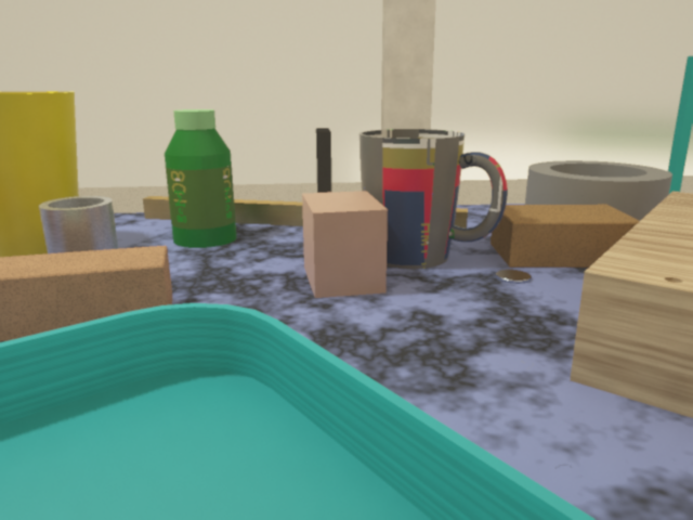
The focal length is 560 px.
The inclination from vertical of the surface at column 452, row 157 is 2°.
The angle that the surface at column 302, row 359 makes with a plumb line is 0°.
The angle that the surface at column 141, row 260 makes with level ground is 0°.
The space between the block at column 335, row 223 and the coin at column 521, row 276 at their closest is 8 centimeters.
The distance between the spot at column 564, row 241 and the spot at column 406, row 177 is 12 centimeters.
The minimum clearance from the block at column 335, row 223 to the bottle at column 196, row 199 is 9 centimeters.
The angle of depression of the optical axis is 18°.
